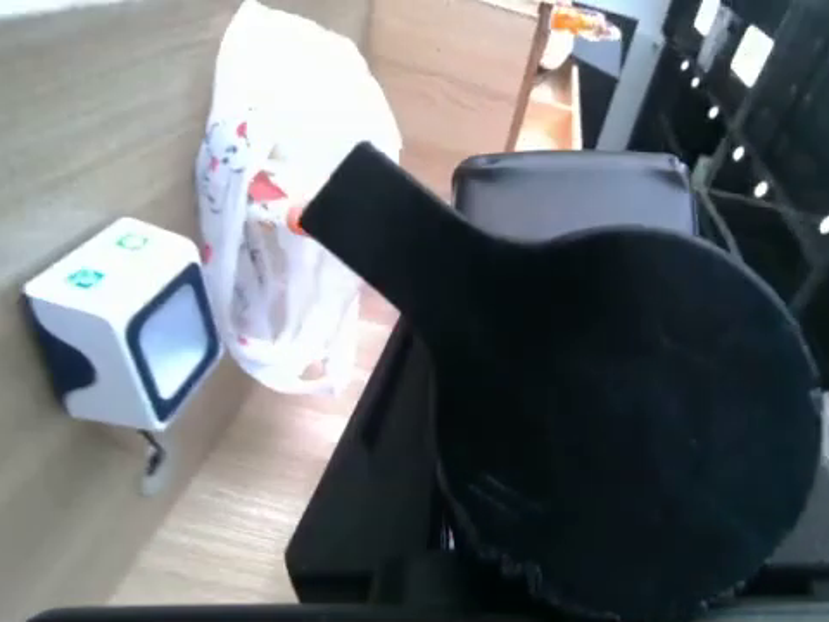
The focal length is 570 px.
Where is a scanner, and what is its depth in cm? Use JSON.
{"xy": [125, 337], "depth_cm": 33.9}
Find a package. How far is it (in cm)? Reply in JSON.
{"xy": [289, 147], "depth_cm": 52.7}
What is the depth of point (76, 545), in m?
0.450
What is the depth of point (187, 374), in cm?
41.6
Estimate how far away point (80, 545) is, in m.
0.452
